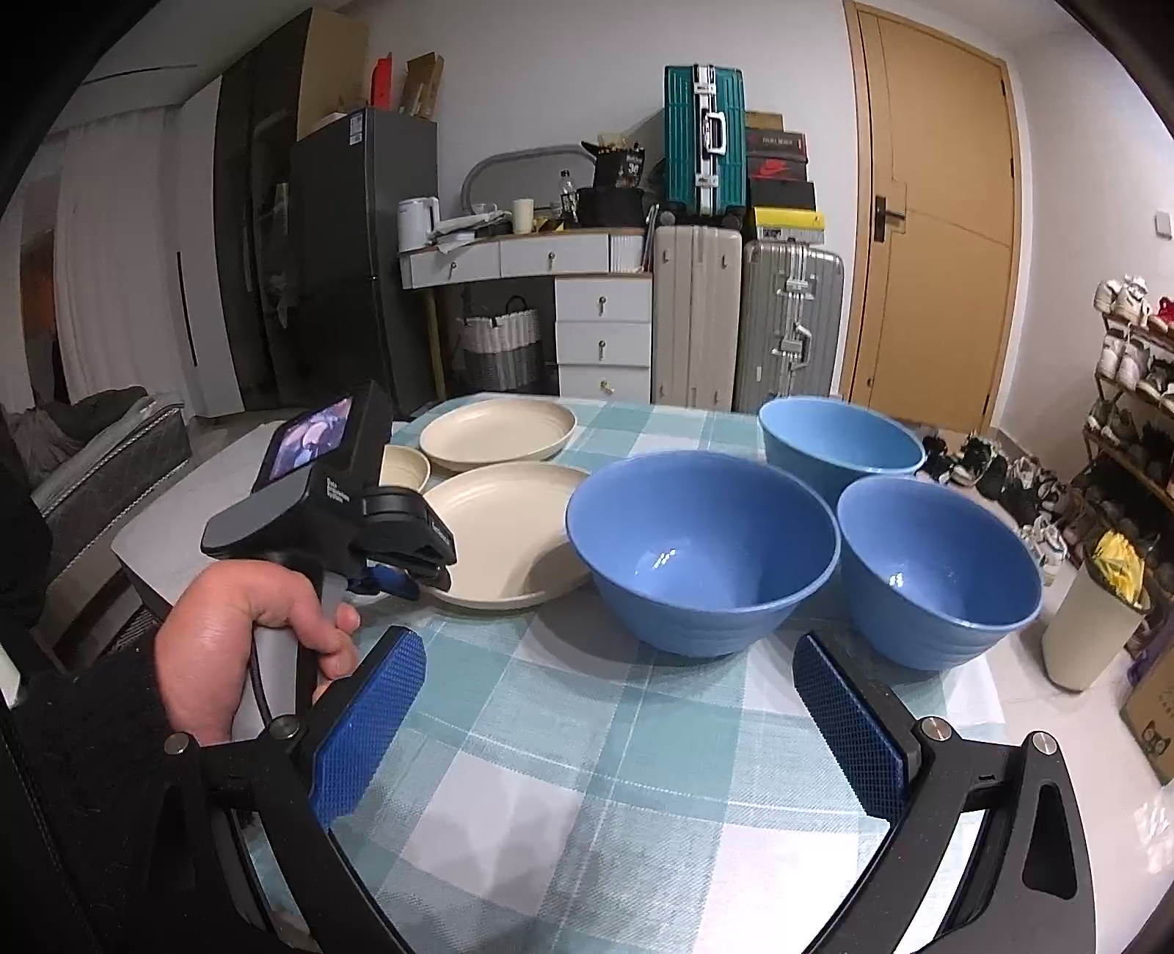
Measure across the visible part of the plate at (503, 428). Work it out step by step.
Real size ≈ 19.6 cm
Edges: (420, 443), (575, 421)
Size in the image = sqrt((575 - 420)^2 + (443 - 421)^2) = 157 px
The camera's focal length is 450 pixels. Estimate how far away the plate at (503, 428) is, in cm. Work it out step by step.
Depth = focal length * real size / size in the image = 450 * 19.6 / 157 = 56.2 cm
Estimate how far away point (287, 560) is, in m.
0.15
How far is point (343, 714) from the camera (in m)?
0.07
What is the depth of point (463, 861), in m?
0.16
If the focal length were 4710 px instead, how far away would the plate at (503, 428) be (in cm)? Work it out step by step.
Depth = focal length * real size / size in the image = 4710 * 19.6 / 157 = 588.0 cm
